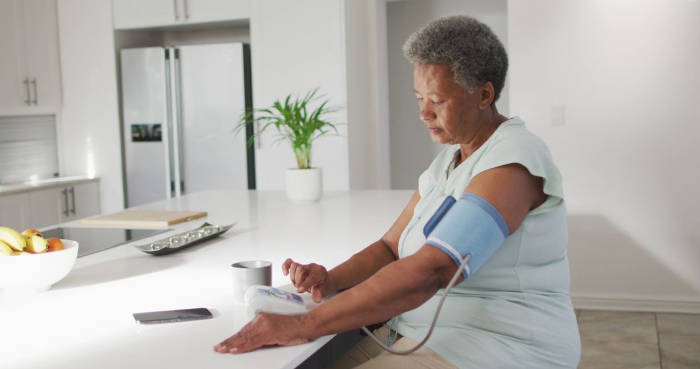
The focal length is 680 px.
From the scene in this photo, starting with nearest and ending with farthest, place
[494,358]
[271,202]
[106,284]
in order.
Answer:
[494,358], [106,284], [271,202]

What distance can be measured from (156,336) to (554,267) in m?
0.77

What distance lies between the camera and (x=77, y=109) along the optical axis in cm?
457

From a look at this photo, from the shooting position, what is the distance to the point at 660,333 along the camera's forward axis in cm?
320

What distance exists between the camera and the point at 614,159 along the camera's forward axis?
11.4ft

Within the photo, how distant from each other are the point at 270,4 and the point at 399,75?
4.47 feet

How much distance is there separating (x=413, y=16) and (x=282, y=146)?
5.27ft

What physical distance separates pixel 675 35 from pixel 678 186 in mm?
754

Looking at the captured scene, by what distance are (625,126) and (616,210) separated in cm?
44

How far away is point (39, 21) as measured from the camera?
4.41m

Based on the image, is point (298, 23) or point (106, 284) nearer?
point (106, 284)

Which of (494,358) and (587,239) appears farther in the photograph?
(587,239)

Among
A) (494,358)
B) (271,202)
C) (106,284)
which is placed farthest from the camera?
(271,202)

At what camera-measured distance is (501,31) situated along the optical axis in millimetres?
4881

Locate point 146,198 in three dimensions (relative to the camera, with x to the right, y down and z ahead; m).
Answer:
(-1.36, 0.10, 4.53)

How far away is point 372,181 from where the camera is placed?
462 centimetres

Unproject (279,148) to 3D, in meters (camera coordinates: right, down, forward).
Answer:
(-0.43, -0.22, 4.15)

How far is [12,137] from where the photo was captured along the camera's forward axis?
432 centimetres

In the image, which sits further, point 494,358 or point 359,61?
point 359,61

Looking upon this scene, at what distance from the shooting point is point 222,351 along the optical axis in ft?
3.49

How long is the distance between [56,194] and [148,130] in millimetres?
692

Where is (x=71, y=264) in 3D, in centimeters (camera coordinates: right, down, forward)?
(-60, 17, 147)

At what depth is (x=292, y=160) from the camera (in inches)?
164
